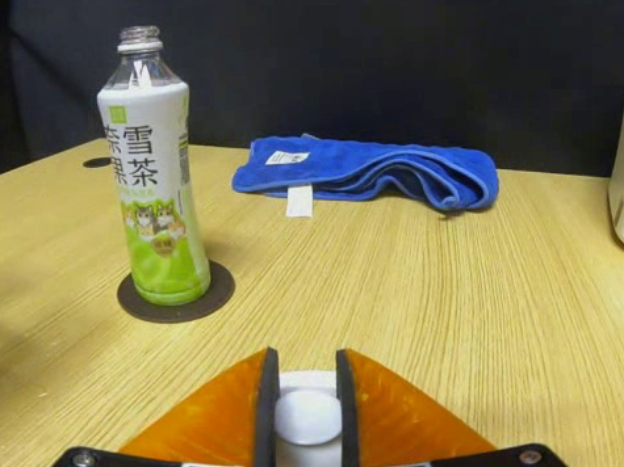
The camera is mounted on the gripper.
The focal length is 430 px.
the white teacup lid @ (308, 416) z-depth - 12.2cm
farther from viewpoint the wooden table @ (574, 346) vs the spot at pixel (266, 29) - the spot at pixel (266, 29)
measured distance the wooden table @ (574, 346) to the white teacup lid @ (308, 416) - 21.4cm
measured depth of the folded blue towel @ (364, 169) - 50.0cm
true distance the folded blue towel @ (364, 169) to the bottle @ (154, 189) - 30.3cm
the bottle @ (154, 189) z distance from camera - 25.1cm
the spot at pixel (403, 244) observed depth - 39.2cm
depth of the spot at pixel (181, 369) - 24.5cm
